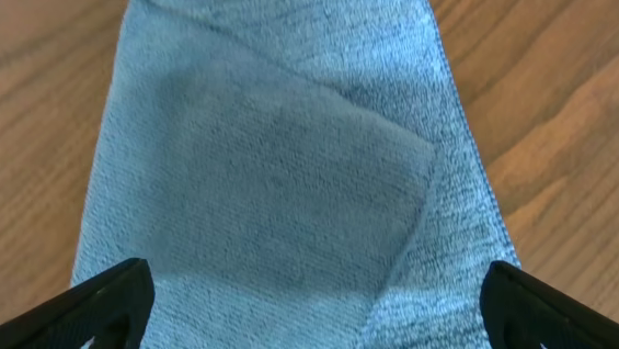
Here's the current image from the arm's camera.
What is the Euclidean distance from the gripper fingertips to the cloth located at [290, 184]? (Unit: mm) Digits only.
61
